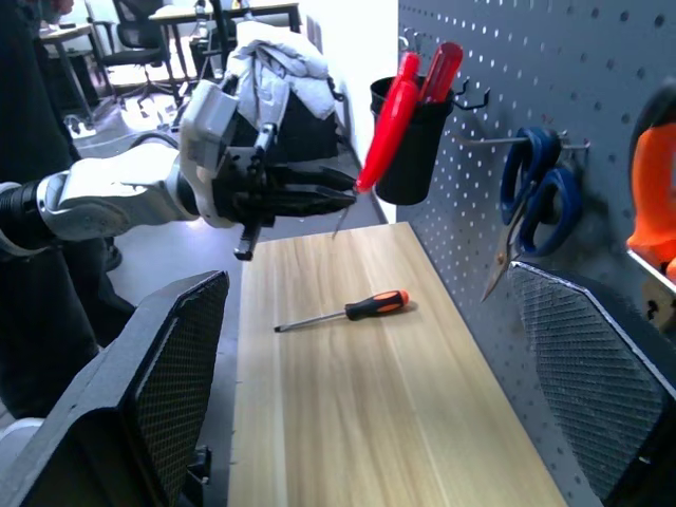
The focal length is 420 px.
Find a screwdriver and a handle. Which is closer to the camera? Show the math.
Screwdriver: pixel (383, 303), depth ≈ 55.5 cm
Handle: pixel (560, 182), depth ≈ 27.2 cm
Depths: 27.2 < 55.5
Answer: handle
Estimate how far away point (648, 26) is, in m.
0.210
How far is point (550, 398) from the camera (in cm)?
8.9
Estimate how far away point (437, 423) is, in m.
0.417
